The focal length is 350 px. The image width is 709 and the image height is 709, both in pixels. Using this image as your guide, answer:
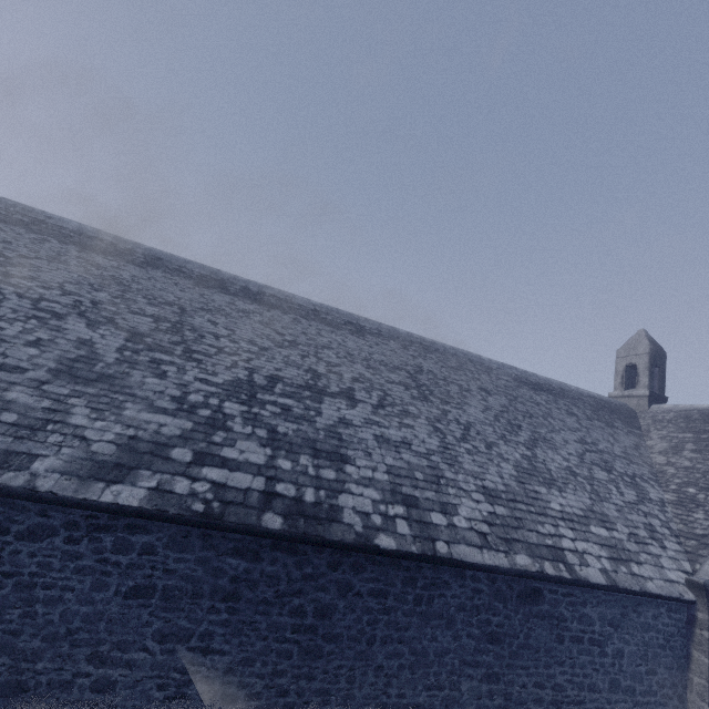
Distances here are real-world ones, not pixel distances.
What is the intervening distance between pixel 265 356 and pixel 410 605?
21.2 feet

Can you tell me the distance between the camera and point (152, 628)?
17.0 ft

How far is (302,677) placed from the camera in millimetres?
5648

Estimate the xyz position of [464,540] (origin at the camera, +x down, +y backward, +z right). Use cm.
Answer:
(363, -694, 216)

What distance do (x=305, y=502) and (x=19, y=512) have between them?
4045 millimetres

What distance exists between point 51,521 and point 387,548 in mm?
5086

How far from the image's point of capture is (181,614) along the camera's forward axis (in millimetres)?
5301

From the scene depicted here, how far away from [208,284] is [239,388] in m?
5.49

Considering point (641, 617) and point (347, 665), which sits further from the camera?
point (641, 617)

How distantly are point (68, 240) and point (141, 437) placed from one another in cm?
844

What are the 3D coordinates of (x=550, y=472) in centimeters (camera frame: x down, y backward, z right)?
(331, -995, 549)

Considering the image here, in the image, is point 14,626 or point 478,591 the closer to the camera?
point 14,626

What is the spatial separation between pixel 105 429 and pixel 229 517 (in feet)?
8.68

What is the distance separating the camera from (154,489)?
5.48 meters

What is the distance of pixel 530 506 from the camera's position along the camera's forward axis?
8.47m

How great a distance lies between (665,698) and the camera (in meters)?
7.62

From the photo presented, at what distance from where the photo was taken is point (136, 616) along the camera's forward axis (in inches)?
202

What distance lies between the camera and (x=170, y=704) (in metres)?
5.10

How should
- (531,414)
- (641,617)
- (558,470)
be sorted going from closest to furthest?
(641,617) < (558,470) < (531,414)

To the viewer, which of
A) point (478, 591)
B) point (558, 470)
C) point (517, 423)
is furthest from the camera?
point (517, 423)

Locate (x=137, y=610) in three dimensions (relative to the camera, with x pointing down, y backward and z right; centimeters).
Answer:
(373, -515, -315)

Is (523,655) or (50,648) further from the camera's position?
(523,655)

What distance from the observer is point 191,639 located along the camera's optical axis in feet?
17.4
